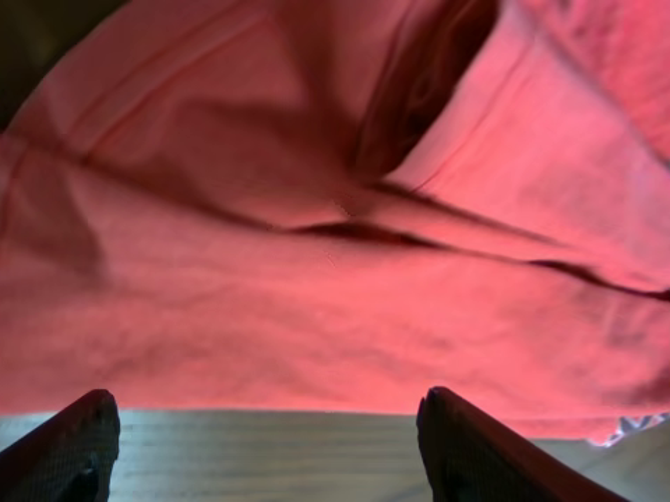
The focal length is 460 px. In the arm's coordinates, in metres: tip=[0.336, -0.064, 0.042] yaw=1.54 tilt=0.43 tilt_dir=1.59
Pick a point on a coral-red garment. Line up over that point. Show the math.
Coral-red garment: pixel (134, 264)
Spot straight below the gripper: (206, 311)
Error right in the picture ~ -0.018 m
Error up in the picture ~ 0.019 m
Picture right, in the arm's axes = (cos(yaw), sin(yaw)) = (cos(1.54), sin(1.54)) = (0.031, 1.000)
Picture up, in the arm's axes = (-sin(yaw), cos(yaw)) = (-1.000, 0.031)
Move = error right * picture right + error up * picture up = -0.018 * (0.031, 1.000) + 0.019 * (-1.000, 0.031) = (-0.020, -0.017) m
New position = tip + move = (0.336, -0.064) + (-0.020, -0.017) = (0.316, -0.081) m
Distance to move = sqrt((-0.020)**2 + (-0.017)**2) = 0.026 m
Lined up already (within 0.02 m)? 0.026 >= 0.02, so no
